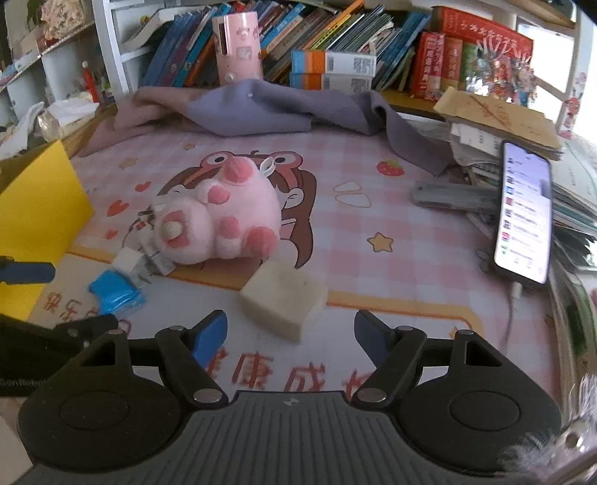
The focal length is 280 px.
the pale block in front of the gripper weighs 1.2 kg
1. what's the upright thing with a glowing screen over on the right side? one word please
phone
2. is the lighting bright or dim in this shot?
fairly dim, a bit brighter at the upper right
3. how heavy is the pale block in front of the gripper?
1.2 kg
4. Please work out how wide the cream block seen at x=286, y=298 is.
5.4 cm
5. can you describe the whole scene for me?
a gripper is reaching over a cluttered desk covered with a pink checked mat that has a cartoon character and red chinese writing on it. a pink plush toy, a pale block and a small blue packet sit on the mat, with a phone and piles of paper to the right. behind them there's a crumpled cloth and a shelf packed with books.
